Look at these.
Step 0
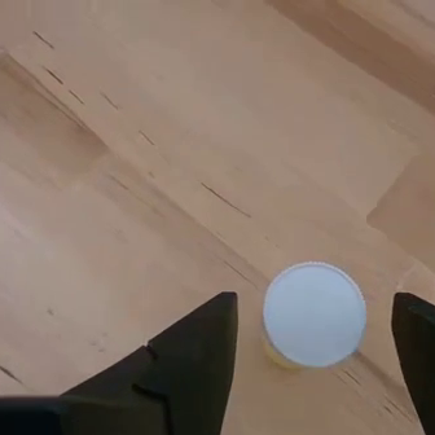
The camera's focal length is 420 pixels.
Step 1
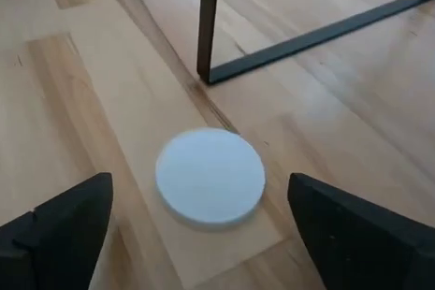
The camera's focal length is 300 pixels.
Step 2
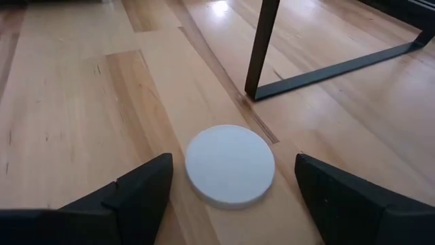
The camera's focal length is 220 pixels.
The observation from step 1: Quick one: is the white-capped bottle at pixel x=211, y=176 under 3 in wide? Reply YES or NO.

YES

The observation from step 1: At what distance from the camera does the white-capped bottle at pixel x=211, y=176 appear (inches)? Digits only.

5.0

